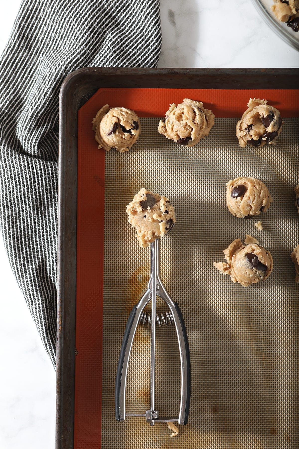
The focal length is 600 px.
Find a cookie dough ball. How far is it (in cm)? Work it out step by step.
Pixel: (246, 263)
Opposite edges: (214, 262), (272, 267)
Apparent size = sqrt((272 - 214)**2 + (267 - 262)**2) = 58 px
Actual size ~ 5.1 cm
Depth = focal length * actual size / apparent size = 600 * 5.1 / 58 = 52.8 cm
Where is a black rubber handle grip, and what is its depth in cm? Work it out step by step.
Pixel: (187, 363)
Opposite edges: (177, 302), (187, 423)
Apparent size = sqrt((187 - 177)**2 + (423 - 302)**2) = 121 px
Actual size ~ 10.5 cm
Depth = focal length * actual size / apparent size = 600 * 10.5 / 121 = 52.1 cm
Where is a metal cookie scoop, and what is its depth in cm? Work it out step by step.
Pixel: (128, 340)
Opposite edges: (153, 424), (158, 239)
Apparent size = sqrt((158 - 153)**2 + (424 - 239)**2) = 185 px
Actual size ~ 16.1 cm
Depth = focal length * actual size / apparent size = 600 * 16.1 / 185 = 52.2 cm
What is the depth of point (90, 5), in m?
0.554
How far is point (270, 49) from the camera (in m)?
0.570
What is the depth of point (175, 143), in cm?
55.4
